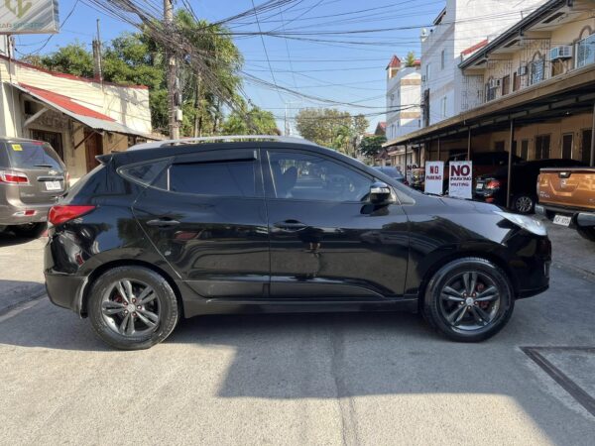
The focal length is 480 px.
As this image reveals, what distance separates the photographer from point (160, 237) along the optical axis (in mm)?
4090

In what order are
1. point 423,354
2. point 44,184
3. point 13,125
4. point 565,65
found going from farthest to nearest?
point 565,65 → point 13,125 → point 44,184 → point 423,354

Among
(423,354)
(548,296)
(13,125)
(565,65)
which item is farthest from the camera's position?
(565,65)

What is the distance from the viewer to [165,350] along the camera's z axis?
4.20 meters

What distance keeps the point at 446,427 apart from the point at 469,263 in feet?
5.43

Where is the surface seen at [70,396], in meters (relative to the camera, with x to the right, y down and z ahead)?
(-1.61, 1.23, 3.39)

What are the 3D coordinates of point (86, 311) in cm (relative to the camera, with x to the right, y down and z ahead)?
(-185, 78, 421)

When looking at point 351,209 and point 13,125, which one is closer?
point 351,209

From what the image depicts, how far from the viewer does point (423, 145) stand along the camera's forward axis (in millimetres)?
31531

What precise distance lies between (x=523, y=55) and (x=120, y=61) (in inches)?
827

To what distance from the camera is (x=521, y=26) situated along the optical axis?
18.5 meters

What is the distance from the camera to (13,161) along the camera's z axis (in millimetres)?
8195

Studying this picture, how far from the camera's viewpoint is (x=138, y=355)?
4109 millimetres

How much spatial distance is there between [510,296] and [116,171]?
3.67 m

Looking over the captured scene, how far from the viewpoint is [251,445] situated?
280 cm

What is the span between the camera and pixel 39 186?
28.0 feet

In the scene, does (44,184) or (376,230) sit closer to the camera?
(376,230)

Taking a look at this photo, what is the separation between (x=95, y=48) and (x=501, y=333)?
21.8 m

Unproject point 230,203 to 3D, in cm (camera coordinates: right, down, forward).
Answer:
(-58, -17, 415)

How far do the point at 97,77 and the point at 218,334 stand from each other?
19626 mm

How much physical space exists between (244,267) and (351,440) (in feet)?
5.83

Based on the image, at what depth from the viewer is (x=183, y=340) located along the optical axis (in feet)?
14.5

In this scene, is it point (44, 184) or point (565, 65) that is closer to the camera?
point (44, 184)
